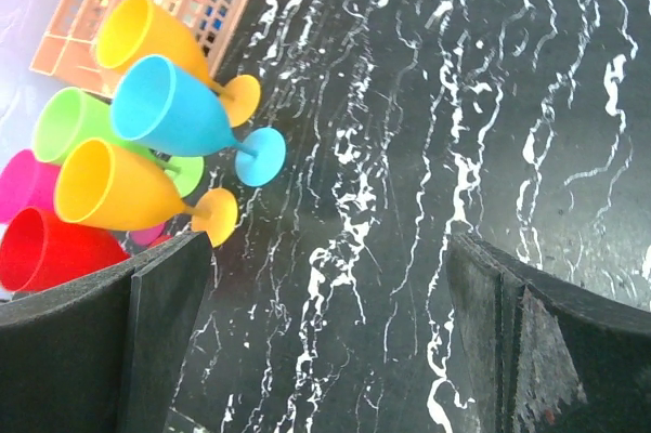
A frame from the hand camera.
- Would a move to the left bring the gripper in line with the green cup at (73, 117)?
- Yes
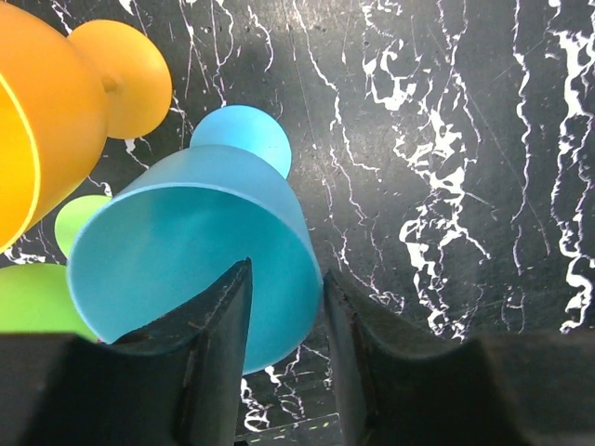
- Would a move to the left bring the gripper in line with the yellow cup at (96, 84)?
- Yes
